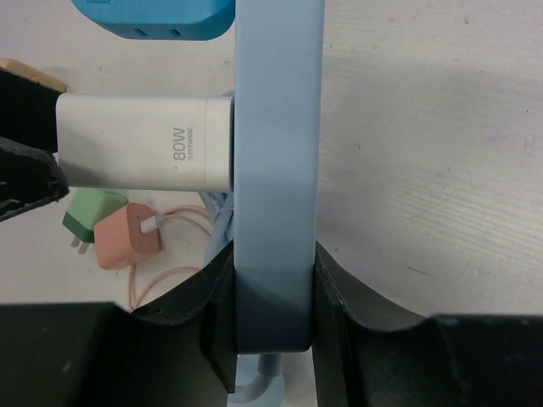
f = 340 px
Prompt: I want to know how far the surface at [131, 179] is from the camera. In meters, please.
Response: It's roughly 0.106 meters from the lens.

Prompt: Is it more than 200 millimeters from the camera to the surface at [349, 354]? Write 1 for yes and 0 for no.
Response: 0

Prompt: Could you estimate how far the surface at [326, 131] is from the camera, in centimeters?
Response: Close to 22.3 centimeters.

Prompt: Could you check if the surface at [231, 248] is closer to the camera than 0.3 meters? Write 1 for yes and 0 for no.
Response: 1

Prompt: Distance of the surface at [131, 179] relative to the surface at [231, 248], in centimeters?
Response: roughly 4.5 centimeters

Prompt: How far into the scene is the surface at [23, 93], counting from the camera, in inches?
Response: Roughly 5.9 inches from the viewpoint.

